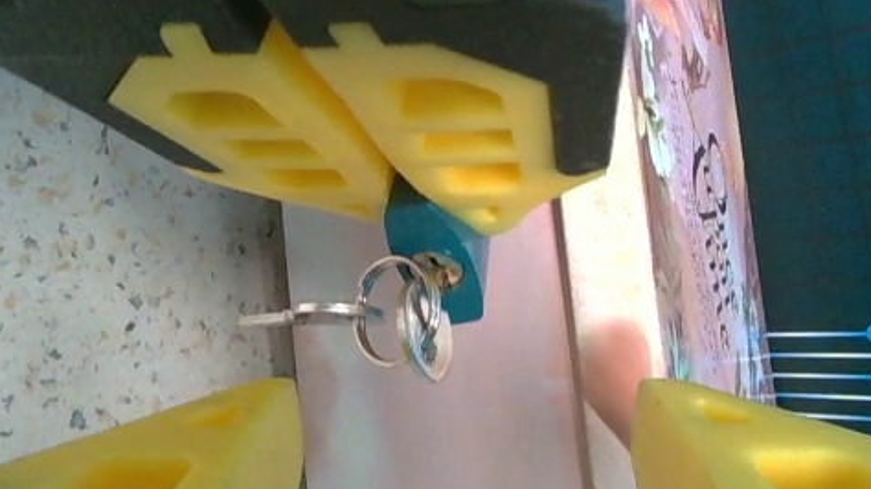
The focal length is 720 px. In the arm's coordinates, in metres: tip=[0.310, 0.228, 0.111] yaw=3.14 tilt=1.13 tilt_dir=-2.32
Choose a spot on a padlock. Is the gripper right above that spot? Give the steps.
Padlock: at (427, 236)
Spot straight below the gripper: (72, 388)
Gap right in the image ≈ -0.001 m
Gap up in the image ≈ 0.023 m
Image right, in the arm's axes = (cos(yaw), sin(yaw)) = (cos(3.14), sin(3.14)) = (-1.000, 0.002)
Image up, in the arm's axes = (-sin(yaw), cos(yaw)) = (-0.002, -1.000)
Move = gap right × image right + gap up × image up = -0.001 × (-1.000, 0.002) + 0.023 × (-0.002, -1.000) = (0.001, -0.023) m
Goal = tip + move = (0.310, 0.228) + (0.001, -0.023) = (0.311, 0.205) m
Distance to move = √(0.001² + (-0.023)²) = 0.023 m
Lined up (within 0.02 m)? 0.023 ≥ 0.02, so no
